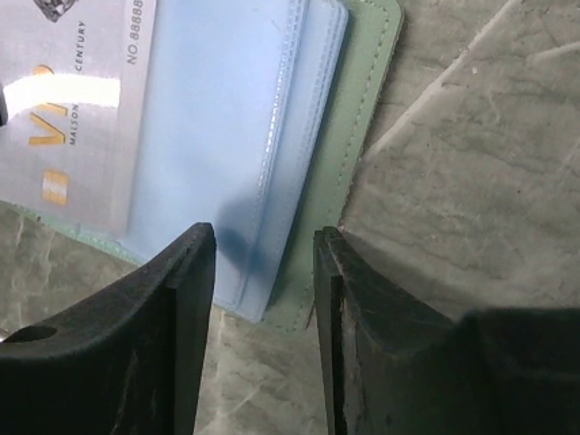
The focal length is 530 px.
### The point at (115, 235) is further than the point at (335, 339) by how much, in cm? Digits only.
6.7

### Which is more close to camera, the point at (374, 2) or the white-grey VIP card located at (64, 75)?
point at (374, 2)

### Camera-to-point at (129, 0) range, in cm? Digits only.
13.9

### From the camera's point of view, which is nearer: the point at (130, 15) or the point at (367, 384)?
point at (367, 384)

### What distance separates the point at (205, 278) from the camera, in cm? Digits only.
14.3

